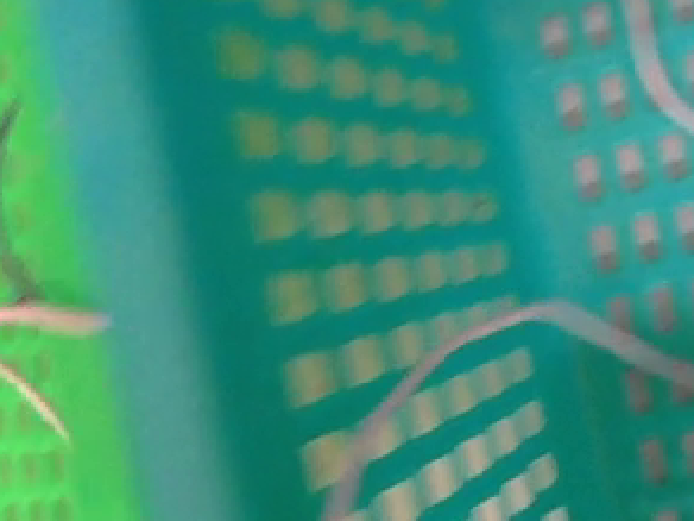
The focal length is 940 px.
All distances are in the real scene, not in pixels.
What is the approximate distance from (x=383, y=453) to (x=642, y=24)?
0.349 ft

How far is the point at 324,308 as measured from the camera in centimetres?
12.7

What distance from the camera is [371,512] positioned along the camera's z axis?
0.410 feet

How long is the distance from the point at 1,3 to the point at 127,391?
0.153m

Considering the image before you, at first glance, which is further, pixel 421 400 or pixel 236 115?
pixel 421 400

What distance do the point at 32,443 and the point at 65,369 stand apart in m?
0.020

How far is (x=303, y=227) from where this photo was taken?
0.127m

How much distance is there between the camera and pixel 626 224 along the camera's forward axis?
18.5cm

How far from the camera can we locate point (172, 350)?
106 mm

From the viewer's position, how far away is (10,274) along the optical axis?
0.230 meters

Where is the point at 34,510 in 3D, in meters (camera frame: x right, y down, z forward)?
(-0.073, 0.059, 0.230)

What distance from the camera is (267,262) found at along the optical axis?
0.119 m

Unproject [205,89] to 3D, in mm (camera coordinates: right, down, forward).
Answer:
(-17, -21, 116)

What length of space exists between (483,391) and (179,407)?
0.233 ft

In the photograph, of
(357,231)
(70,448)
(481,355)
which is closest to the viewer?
(357,231)

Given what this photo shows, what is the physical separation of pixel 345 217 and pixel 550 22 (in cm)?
7.8

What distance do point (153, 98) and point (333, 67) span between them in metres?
0.042

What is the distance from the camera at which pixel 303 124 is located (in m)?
0.133

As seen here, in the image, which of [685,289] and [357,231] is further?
[685,289]

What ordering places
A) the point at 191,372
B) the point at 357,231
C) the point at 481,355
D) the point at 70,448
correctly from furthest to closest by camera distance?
1. the point at 70,448
2. the point at 481,355
3. the point at 357,231
4. the point at 191,372

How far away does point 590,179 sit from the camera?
0.612 feet

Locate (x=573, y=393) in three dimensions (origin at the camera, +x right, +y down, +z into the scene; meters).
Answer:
(0.046, 0.027, 0.185)

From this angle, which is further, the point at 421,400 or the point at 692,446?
the point at 692,446
